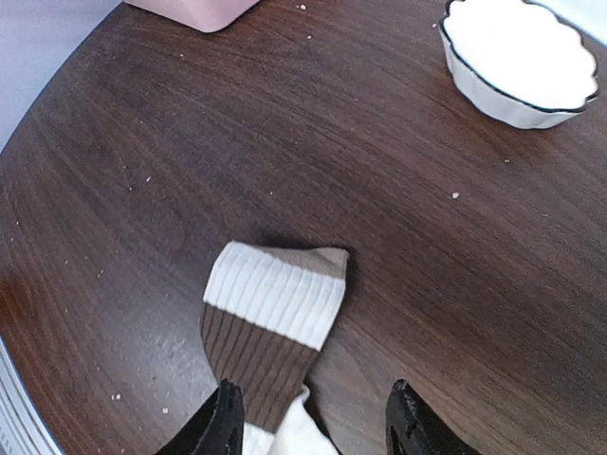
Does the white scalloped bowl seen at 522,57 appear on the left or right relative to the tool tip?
right
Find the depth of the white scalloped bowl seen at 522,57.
0.196 meters
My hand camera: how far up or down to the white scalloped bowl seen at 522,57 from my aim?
0.133 meters up
